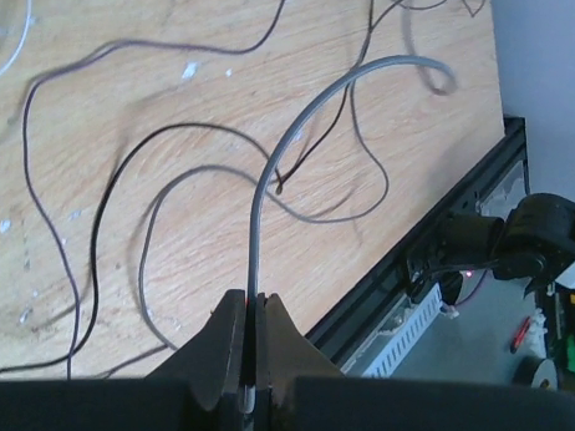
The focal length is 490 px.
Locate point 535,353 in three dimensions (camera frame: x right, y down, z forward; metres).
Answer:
(0.466, 0.260, 0.932)

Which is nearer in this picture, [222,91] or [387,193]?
[222,91]

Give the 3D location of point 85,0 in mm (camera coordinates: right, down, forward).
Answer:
(-117, -123, 279)

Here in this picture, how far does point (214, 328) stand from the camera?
0.107 meters

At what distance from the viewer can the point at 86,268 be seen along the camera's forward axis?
0.284 metres

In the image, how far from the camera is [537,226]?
1.678 feet

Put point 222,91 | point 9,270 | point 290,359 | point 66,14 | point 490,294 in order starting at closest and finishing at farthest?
point 290,359 < point 9,270 < point 66,14 < point 222,91 < point 490,294

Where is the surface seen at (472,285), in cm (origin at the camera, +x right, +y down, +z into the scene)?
(25.9, 10.0, 70.0)

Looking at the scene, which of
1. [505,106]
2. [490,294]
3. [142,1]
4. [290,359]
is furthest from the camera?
[505,106]

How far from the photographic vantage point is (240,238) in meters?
0.376

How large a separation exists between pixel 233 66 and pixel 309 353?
12.07 inches

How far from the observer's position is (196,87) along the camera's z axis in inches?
13.37

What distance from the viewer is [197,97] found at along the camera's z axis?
341 millimetres

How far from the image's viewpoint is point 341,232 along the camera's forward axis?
0.473 meters

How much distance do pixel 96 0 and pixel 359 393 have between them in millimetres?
309

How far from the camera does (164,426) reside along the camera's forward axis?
0.032m

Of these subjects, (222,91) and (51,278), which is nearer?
(51,278)

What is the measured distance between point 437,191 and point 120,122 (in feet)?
1.399

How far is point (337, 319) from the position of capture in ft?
1.556

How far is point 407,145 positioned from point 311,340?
247 mm

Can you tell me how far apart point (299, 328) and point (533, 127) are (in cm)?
58.5

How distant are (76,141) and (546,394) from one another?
0.940ft
